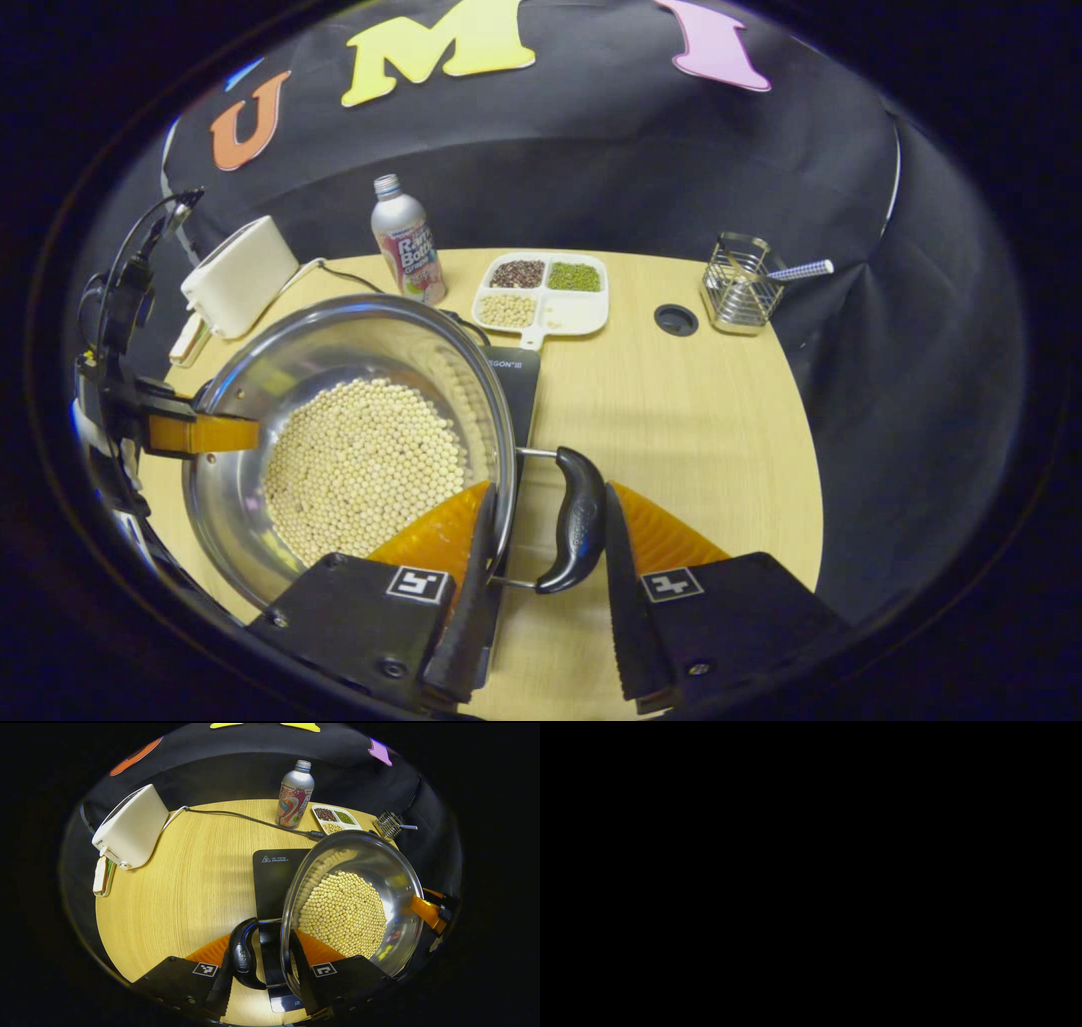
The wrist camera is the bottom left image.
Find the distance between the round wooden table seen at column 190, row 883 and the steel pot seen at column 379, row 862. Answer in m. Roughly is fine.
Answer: 0.34 meters
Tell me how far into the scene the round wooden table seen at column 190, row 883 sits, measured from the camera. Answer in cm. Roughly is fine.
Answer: 23 centimeters
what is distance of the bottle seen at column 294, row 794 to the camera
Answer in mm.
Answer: 213 millimeters
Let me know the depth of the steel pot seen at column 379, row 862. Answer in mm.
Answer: 166 millimeters
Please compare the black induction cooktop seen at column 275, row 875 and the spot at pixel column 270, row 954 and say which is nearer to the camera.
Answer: The spot at pixel column 270, row 954
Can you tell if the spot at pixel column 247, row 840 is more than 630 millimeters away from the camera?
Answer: No
